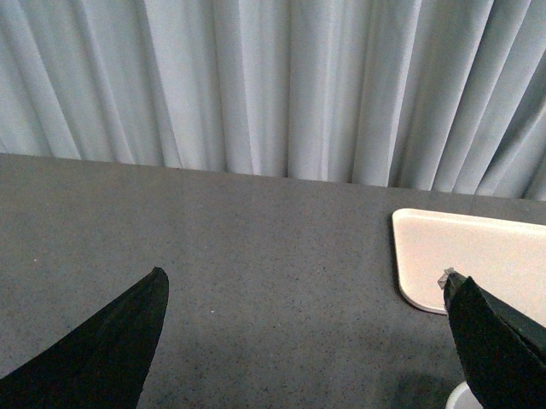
the surface at (523, 340) range from camera:
2.8 inches
line length the surface at (192, 257) to the surface at (275, 216):
6.5 inches
the surface at (192, 257) depth value:
19.1 inches
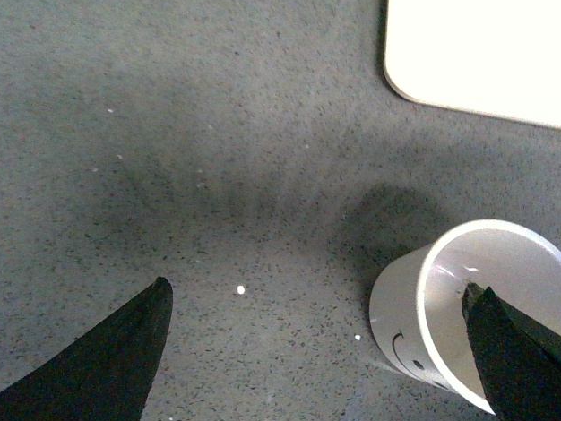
the surface at (273, 276) range from camera:
9.6 inches
line length the surface at (364, 130) to the surface at (539, 151):
6.1 inches
the surface at (172, 170) depth value:
10.3 inches
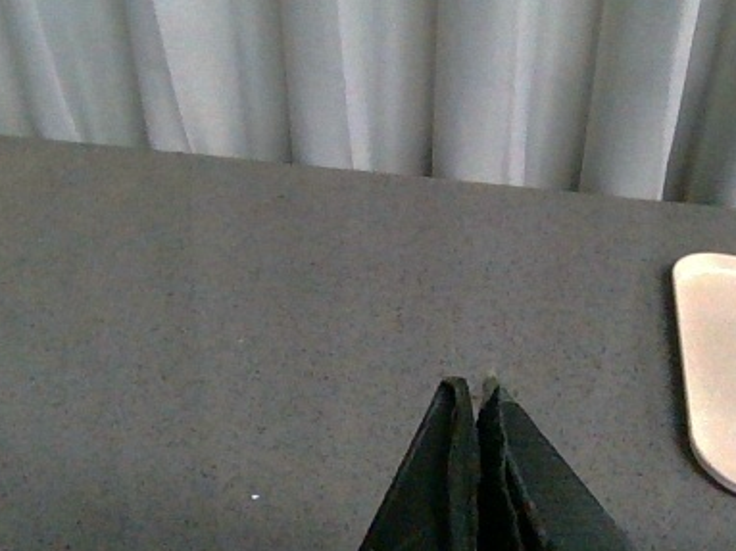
the surface at (667, 54) range from camera:
22.4 inches
line length the surface at (481, 367) to the surface at (79, 463):
9.1 inches
the surface at (216, 100) depth value:
27.5 inches
